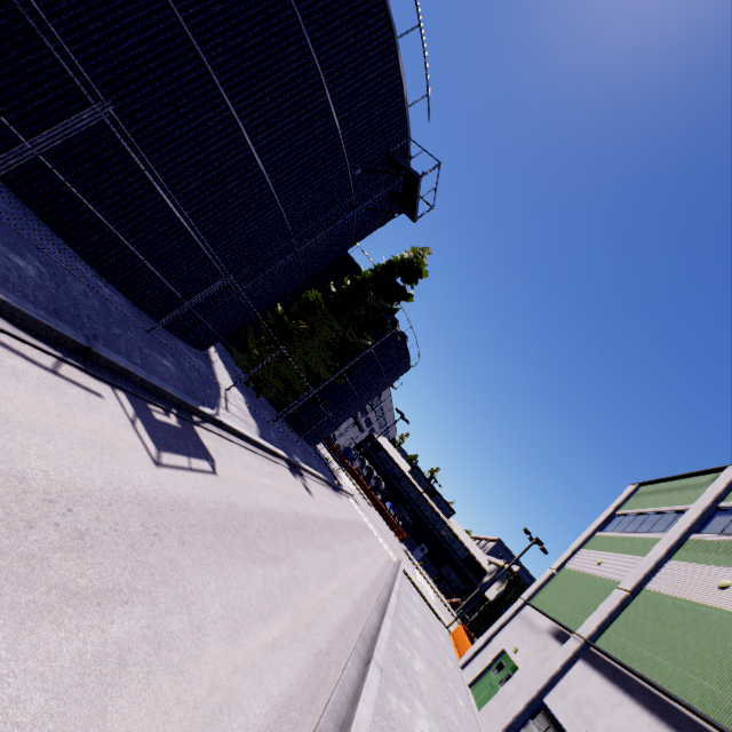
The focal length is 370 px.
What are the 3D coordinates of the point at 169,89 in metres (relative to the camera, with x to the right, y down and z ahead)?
(-5.33, -7.50, 9.94)

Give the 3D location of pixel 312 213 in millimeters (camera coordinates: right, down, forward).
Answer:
(-2102, -6036, 14469)

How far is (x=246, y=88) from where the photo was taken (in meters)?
10.8

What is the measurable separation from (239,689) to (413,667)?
37.0 feet

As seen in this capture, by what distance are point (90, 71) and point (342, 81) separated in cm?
705

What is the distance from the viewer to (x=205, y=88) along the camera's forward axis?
33.8 feet

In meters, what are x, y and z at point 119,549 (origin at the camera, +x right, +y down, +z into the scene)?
(-2.86, 2.13, 4.25)

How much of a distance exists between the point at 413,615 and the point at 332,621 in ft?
48.9

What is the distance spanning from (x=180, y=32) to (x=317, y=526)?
15.9 meters

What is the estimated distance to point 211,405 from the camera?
1302 cm

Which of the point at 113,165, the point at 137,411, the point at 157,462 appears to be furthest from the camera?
the point at 113,165

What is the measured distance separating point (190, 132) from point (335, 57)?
519cm

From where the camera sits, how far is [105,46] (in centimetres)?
913

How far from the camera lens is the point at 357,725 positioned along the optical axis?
5.61 m

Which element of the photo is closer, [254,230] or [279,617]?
[279,617]

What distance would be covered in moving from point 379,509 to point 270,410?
36.7 metres

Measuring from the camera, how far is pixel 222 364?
68.0 feet

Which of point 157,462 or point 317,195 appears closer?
point 157,462

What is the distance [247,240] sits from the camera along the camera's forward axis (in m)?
13.4

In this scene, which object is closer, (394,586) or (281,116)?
(281,116)

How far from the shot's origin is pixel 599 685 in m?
11.4

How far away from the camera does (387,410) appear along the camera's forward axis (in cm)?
7688

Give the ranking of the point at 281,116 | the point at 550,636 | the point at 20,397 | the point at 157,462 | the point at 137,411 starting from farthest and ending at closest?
the point at 550,636
the point at 281,116
the point at 137,411
the point at 157,462
the point at 20,397
